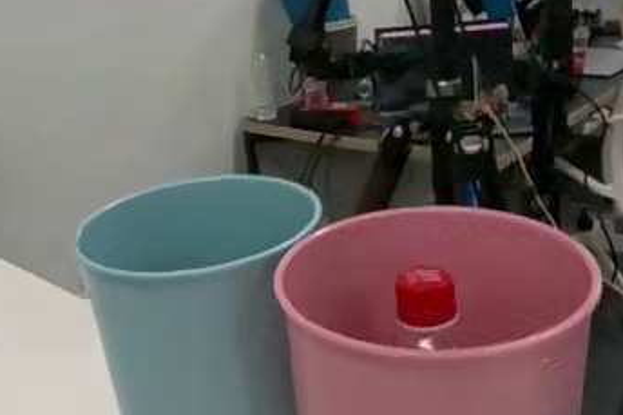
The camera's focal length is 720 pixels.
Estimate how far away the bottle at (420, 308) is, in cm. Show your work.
Real span ~ 2.8 cm
Edges: (398, 309), (455, 307)
Span in pixels = sqrt((455 - 398)**2 + (309 - 307)**2) = 57 px
Distance from the camera = focal length * real span / span in pixels = 720 * 2.8 / 57 = 35.4 cm
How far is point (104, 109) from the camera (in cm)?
171.6
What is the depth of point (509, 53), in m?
1.867
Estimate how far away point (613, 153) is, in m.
2.013
